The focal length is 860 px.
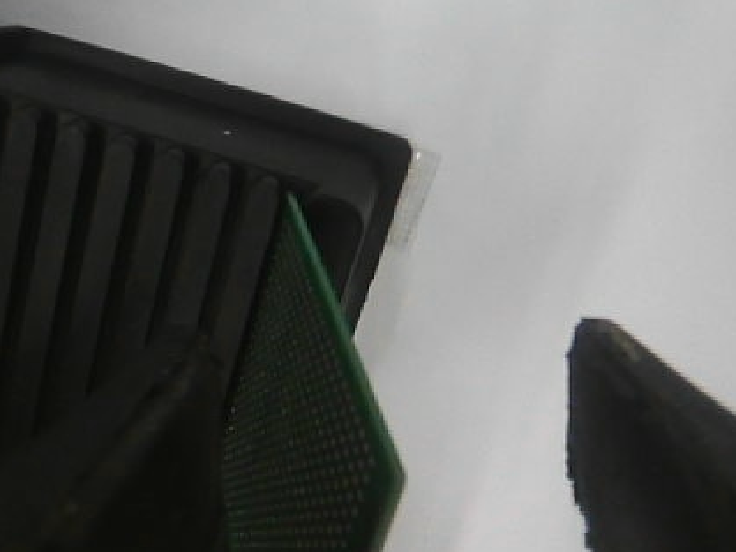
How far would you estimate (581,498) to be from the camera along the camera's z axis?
0.12 metres

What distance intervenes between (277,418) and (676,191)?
0.351 ft

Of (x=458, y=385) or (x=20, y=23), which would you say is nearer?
(x=20, y=23)

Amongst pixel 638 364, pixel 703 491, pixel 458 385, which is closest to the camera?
pixel 703 491

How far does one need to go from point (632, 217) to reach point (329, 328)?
0.10 meters

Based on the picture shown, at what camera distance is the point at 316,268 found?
0.472ft

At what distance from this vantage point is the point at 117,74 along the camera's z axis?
19.3cm

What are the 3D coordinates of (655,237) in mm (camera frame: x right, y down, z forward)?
(67, -9, 201)

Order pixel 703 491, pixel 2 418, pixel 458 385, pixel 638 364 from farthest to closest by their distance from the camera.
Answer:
pixel 458 385, pixel 2 418, pixel 638 364, pixel 703 491

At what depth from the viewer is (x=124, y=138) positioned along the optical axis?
16.6 cm

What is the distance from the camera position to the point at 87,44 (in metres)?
0.19

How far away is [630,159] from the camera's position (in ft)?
0.64

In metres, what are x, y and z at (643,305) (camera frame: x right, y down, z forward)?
(0.065, 0.007, 0.207)

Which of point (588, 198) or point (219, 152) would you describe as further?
point (588, 198)

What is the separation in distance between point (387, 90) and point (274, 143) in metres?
0.03

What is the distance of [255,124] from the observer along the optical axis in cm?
19.1

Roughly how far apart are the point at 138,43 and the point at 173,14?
0.01 m

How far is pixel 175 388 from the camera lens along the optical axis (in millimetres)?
104

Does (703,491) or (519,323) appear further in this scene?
(519,323)

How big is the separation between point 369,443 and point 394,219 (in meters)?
0.10

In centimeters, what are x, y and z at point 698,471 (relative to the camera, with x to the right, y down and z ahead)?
(3.1, 1.8, 8.4)

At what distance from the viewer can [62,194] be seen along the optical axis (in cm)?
17.0

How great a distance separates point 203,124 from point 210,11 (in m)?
0.03
